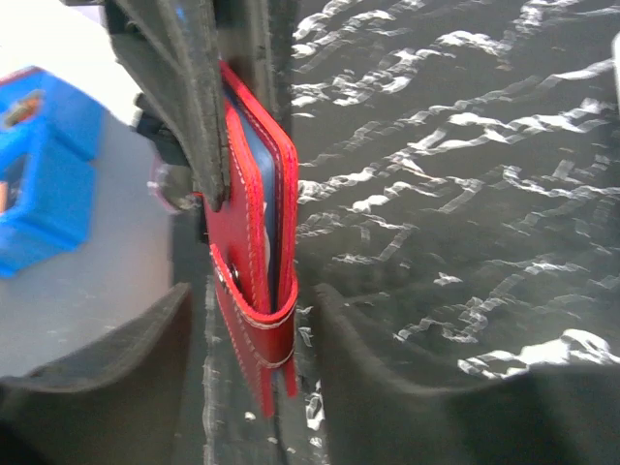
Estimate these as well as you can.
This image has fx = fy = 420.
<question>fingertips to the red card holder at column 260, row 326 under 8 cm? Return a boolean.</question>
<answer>True</answer>
